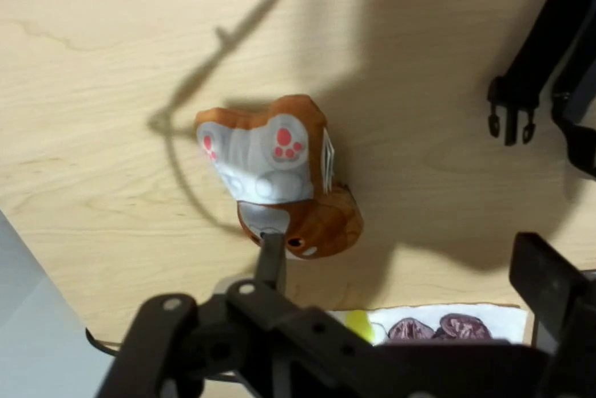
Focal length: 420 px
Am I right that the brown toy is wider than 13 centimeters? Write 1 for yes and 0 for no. 0
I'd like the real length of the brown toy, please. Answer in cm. About 10.6 centimeters.
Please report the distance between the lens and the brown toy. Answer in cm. About 26.1 centimeters.
